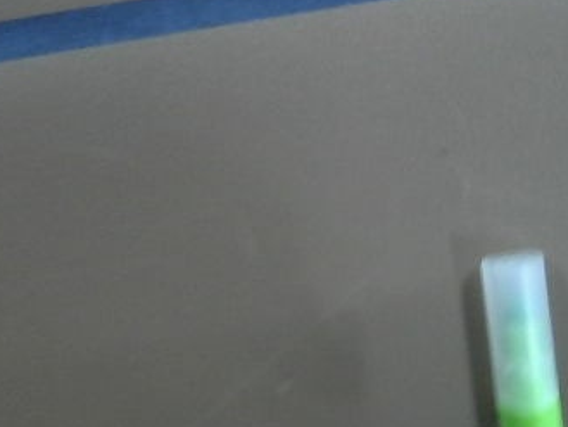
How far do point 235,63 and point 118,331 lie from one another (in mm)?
76

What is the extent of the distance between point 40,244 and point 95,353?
0.103 ft

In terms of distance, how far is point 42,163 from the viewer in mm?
212

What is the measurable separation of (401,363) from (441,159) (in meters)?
0.054

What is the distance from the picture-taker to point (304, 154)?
0.207 metres

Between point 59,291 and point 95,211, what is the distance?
23 millimetres

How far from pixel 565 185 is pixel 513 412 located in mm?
60

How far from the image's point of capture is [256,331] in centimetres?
21.3

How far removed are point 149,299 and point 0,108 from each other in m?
0.062

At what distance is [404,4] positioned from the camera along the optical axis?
201 millimetres

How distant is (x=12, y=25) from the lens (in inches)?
8.21

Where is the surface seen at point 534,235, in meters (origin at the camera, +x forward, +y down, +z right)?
(0.205, 0.006, 0.065)

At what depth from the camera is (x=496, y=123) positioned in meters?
0.203

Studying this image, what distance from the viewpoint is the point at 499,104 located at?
0.202 metres

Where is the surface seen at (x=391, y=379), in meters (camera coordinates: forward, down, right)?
(0.212, 0.044, 0.028)

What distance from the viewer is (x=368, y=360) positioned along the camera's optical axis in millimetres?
211

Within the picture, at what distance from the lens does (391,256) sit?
0.683 ft

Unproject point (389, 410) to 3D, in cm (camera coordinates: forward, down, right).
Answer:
(21.2, 5.2, 2.8)
